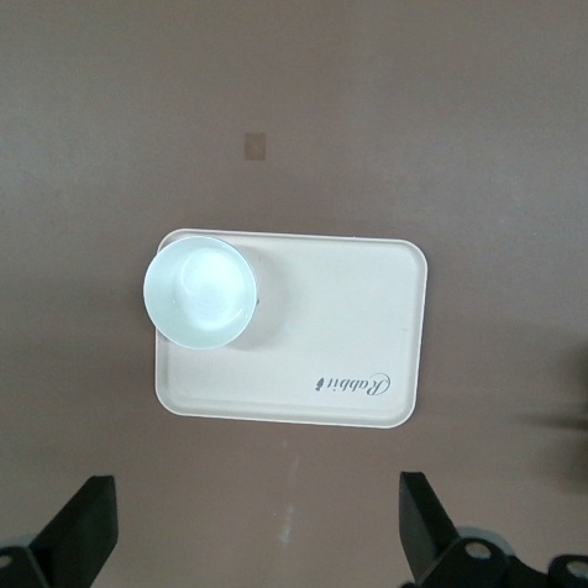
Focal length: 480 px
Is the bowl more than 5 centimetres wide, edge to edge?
yes
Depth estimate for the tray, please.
55.3 centimetres
